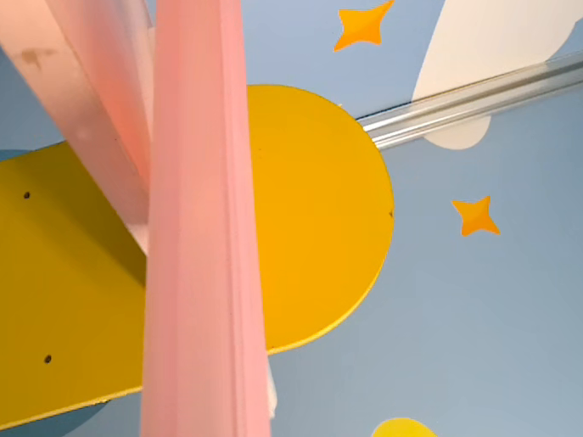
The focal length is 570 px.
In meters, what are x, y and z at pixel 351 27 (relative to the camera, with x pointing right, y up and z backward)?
(0.056, 0.177, -0.612)

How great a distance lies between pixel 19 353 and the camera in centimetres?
39.1

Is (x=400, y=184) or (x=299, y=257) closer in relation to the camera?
(x=299, y=257)

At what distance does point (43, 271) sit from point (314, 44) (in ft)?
1.16

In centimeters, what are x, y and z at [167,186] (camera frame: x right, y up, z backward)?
(-2.2, 0.5, -9.9)

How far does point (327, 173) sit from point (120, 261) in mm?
166

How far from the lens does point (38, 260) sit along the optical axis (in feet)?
1.36

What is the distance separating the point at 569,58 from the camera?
789 mm

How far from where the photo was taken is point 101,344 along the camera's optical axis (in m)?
0.39

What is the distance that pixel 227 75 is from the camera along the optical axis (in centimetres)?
11.5

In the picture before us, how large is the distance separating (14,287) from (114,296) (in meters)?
0.08

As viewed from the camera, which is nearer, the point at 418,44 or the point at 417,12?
the point at 417,12

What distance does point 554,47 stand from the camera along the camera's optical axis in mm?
761

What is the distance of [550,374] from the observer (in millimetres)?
692

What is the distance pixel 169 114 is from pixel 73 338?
13.10 inches

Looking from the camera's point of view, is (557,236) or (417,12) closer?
(417,12)

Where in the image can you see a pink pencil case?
(204, 302)

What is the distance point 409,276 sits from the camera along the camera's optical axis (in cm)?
73.3
